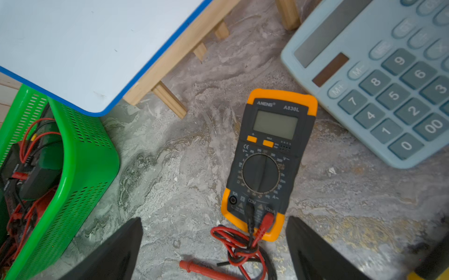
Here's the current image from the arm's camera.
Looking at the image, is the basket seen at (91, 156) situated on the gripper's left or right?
left

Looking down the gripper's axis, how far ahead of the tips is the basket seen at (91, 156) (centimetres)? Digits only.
14

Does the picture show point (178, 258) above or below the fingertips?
below

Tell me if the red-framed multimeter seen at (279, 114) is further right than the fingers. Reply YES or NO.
YES

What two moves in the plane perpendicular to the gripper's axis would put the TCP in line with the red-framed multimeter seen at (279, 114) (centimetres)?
right: 7, up: 4

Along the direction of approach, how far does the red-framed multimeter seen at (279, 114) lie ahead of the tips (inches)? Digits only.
4

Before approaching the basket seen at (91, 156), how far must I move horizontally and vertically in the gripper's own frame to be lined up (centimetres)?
left: 19, down: 5

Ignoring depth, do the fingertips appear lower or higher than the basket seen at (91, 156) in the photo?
lower

